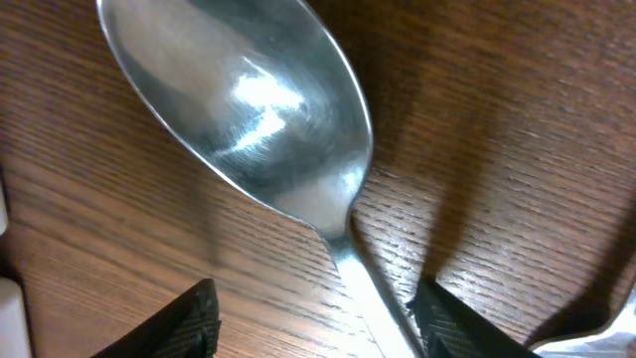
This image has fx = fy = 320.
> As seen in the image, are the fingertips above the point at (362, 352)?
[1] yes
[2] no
1
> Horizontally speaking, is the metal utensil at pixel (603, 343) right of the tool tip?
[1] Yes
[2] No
1
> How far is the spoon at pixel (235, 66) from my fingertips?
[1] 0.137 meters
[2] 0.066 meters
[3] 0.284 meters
2
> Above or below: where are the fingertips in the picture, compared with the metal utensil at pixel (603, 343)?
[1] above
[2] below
1
